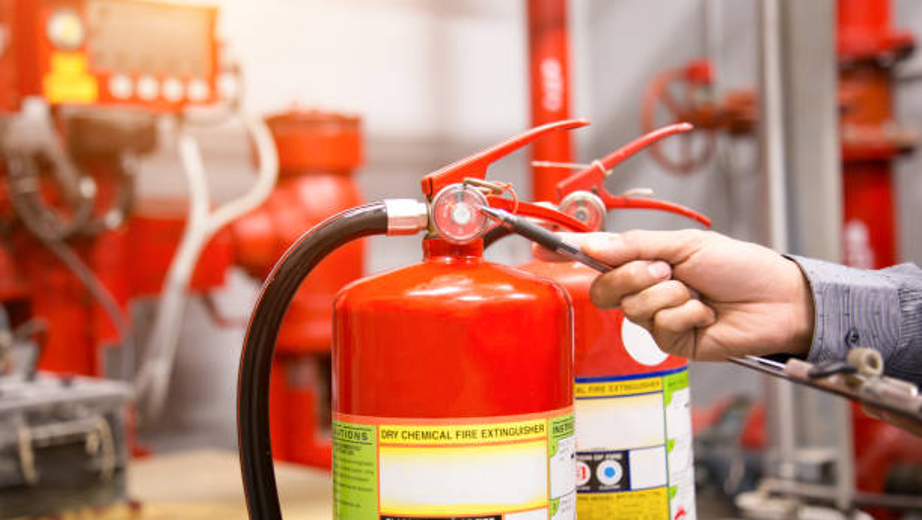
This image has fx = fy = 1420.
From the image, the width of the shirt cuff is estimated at 9.6 cm.
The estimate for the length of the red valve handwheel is 20.5 cm.
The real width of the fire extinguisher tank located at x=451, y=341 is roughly 13.6 cm.
